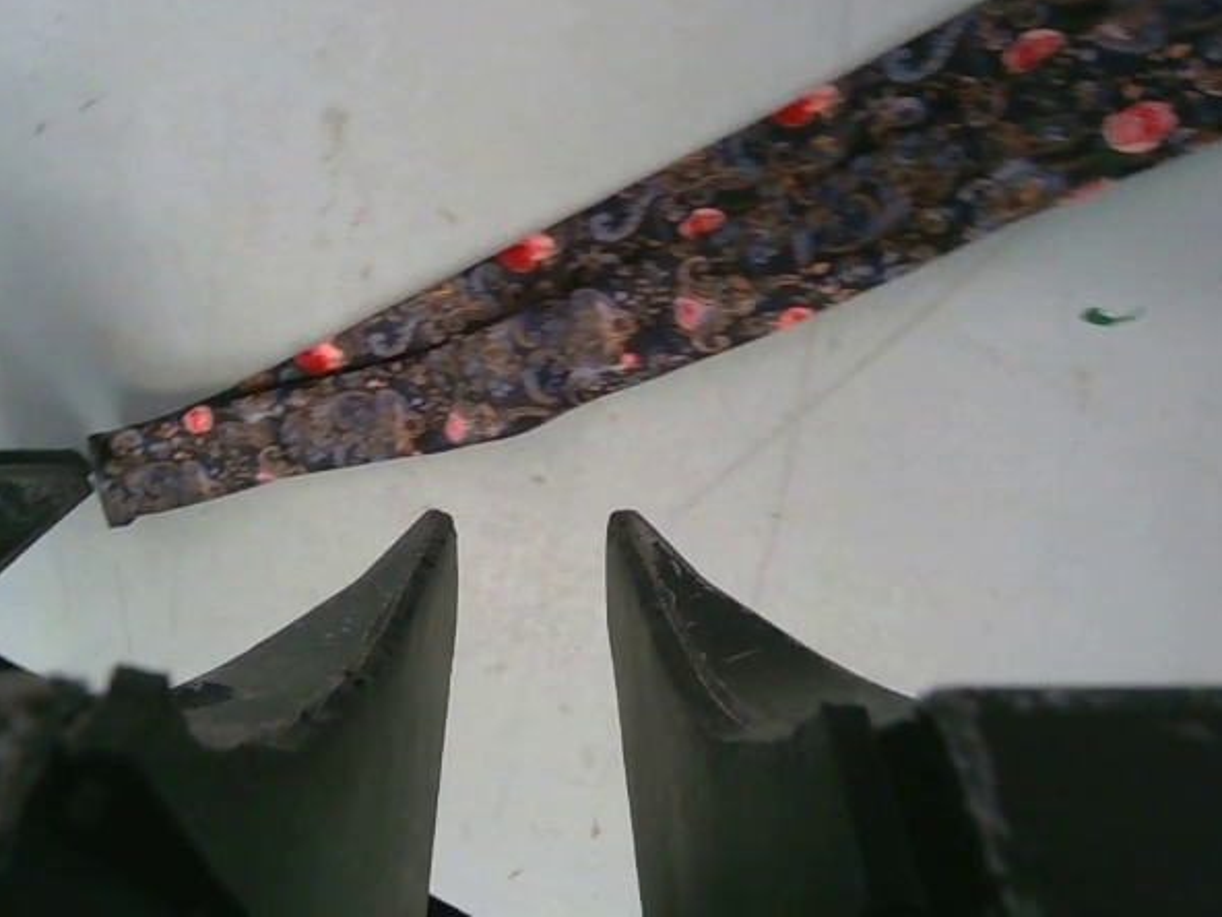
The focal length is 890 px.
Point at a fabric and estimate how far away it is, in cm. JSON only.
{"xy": [1190, 29], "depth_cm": 19.2}
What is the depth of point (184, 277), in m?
0.343
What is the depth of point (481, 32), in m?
0.276
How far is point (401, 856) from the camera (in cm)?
9.5
